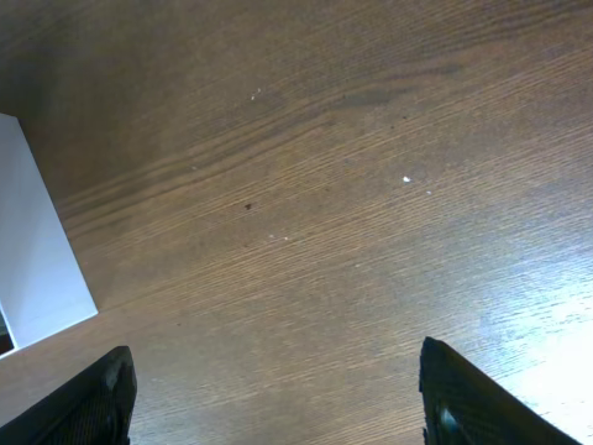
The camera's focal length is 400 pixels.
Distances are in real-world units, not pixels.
range the spot at (231,294) to the spot at (303,62): 19.2 centimetres
sensor-to-spot at (303,62) distance: 31.1 centimetres
distance from camera to the spot at (551,357): 30.4 centimetres
straight-line distance the spot at (356,97) to the spot at (195,203): 15.1 centimetres
distance camera to the spot at (356,97): 30.8 centimetres
the spot at (63,237) camera distance: 33.4 centimetres
the spot at (231,294) depth value: 32.5 centimetres
